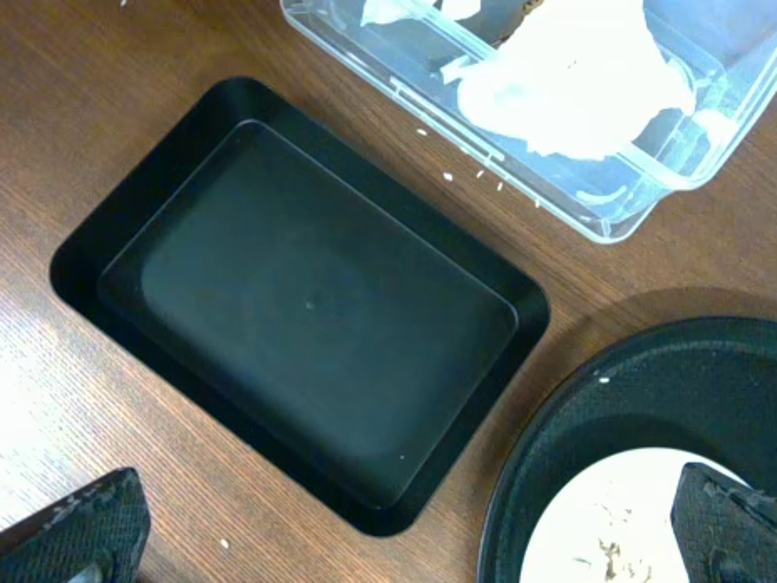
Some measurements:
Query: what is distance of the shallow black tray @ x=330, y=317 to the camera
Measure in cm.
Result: 37.4cm.
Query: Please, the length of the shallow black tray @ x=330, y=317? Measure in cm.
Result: 27.8cm.
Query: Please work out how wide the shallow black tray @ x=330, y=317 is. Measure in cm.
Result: 19.7cm.
